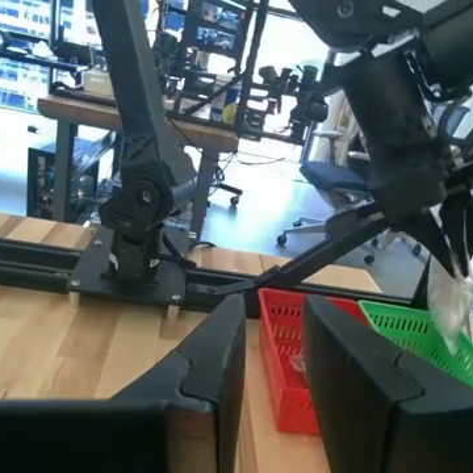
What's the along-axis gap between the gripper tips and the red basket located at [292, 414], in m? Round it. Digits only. 0.18
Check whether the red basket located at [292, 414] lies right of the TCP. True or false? True.
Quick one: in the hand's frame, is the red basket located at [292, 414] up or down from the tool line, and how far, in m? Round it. down: 0.19
